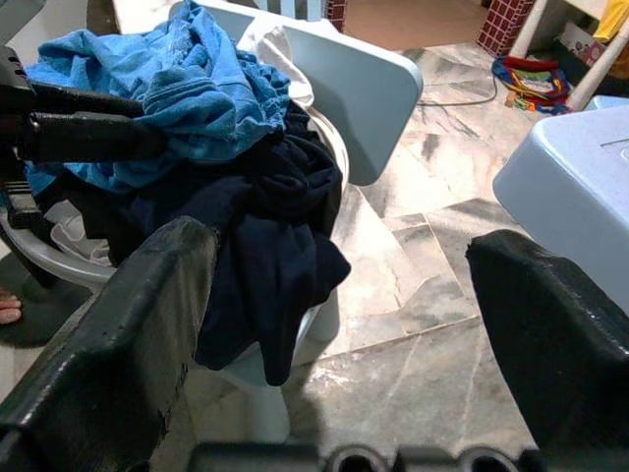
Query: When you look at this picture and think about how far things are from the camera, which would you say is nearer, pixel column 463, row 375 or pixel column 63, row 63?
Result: Pixel column 63, row 63, by the look of it.
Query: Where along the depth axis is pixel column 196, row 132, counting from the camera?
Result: Pixel column 196, row 132 sits about 28.1 cm away.
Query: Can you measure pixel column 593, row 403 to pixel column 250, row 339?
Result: Best guess: 26.6 cm.
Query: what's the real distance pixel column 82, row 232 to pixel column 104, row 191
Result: Estimated: 6.6 cm.
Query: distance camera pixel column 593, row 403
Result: It's about 6.3 cm away.
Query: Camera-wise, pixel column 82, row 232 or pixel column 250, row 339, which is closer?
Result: Pixel column 250, row 339 is closest.
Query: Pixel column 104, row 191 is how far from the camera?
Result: About 31.8 cm from the camera.
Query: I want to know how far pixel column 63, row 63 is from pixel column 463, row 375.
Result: I get 92.7 cm.
